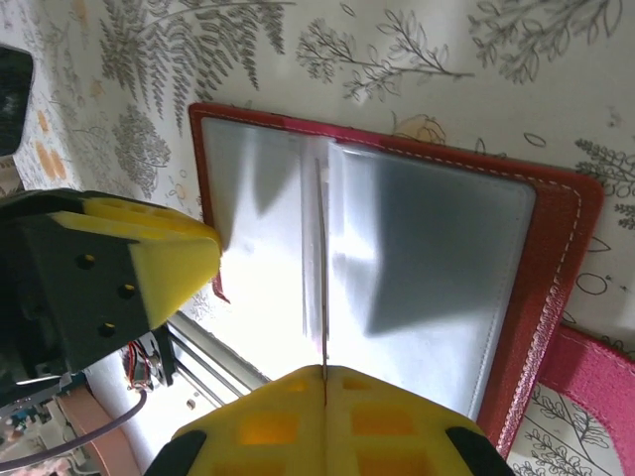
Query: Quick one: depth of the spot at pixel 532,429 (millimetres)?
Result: ~121 mm
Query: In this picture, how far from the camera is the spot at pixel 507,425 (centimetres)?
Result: ~12 cm
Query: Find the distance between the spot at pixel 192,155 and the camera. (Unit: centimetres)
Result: ~20 cm
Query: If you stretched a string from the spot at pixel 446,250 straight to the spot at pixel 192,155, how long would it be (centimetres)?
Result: ~14 cm
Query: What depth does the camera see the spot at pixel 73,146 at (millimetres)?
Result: ~315 mm
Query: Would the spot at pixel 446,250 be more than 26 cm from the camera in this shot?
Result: nope
